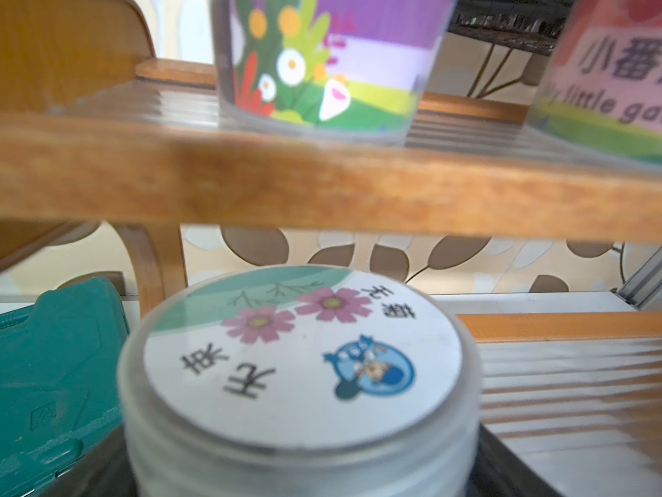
(1) How far back from the lens is the spot at pixel (x=613, y=470)?
(A) 32 cm (B) 15 cm (C) 70 cm (D) 153 cm
Solution: (A) 32 cm
(2) Given 50 cm, is the spot at pixel (x=30, y=354) nearer the camera than that?
(A) No (B) Yes
Solution: (B) Yes
(3) Say the depth of the spot at pixel (x=294, y=327).
(A) 7 cm (B) 13 cm
Solution: (A) 7 cm
